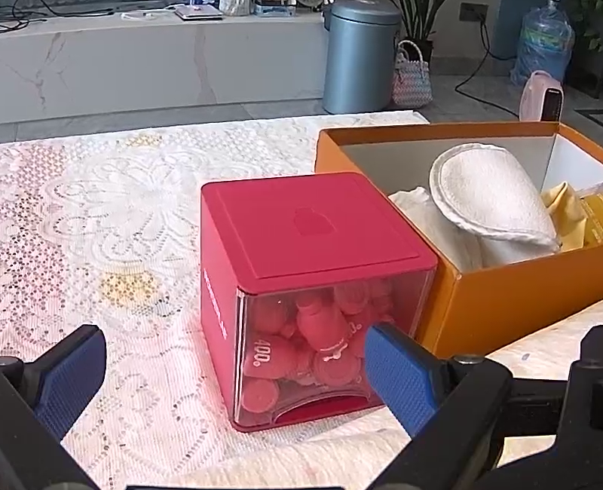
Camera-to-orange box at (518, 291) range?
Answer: Around 0.32m
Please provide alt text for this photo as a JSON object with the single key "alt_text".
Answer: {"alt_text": "A red container with a clear front sits beside an open orange-brown box on a lace-covered surface, with the dark jaws of a gripper on either side."}
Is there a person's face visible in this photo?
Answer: No, there is no person's face visible in the photo.
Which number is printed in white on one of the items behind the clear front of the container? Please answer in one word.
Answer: 400
